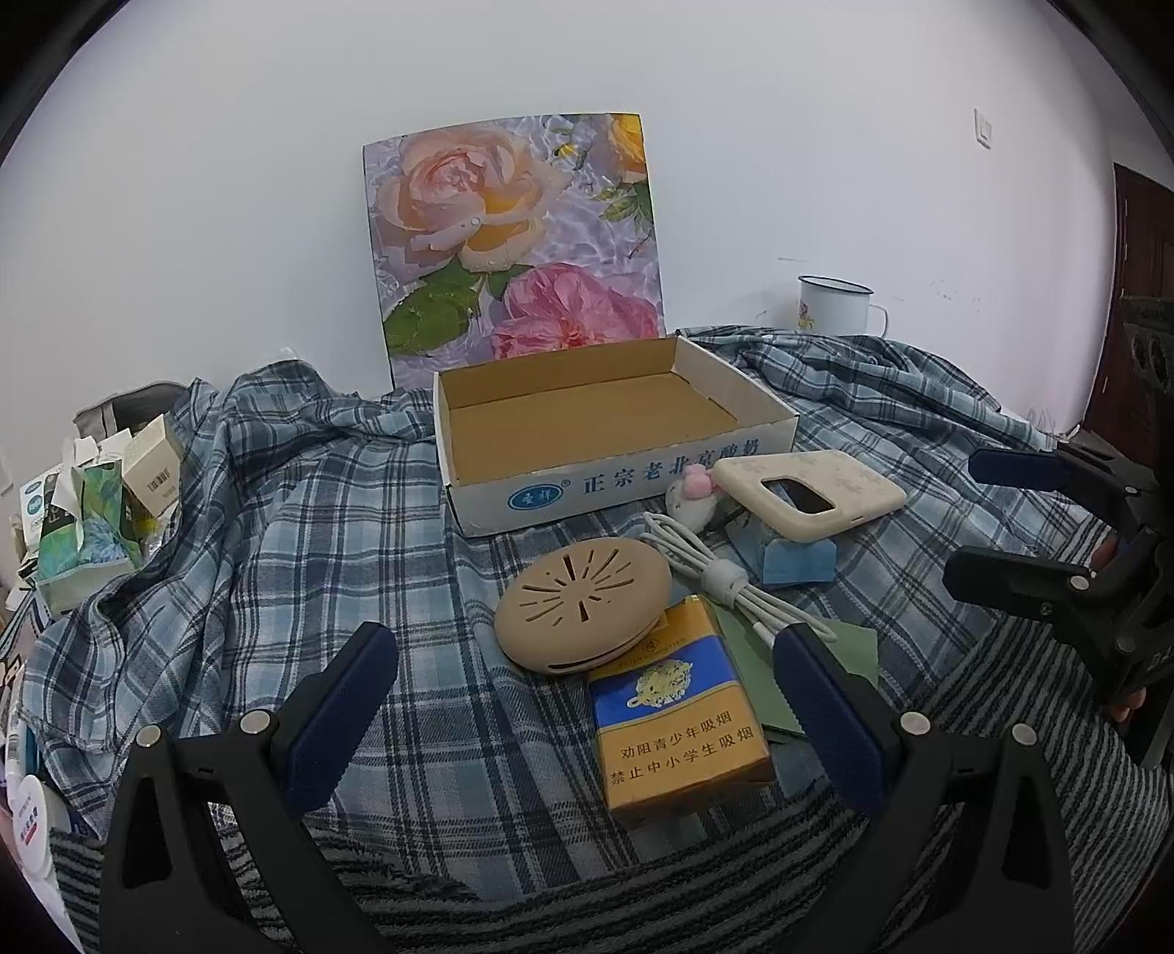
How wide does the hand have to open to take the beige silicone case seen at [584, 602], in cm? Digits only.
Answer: 7.9
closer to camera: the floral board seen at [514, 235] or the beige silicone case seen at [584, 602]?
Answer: beige silicone case
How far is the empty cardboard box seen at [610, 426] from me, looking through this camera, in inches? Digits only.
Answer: 14.0
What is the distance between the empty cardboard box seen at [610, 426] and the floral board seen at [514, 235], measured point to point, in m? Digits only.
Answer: 0.225
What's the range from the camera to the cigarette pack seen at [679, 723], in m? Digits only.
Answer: 0.130
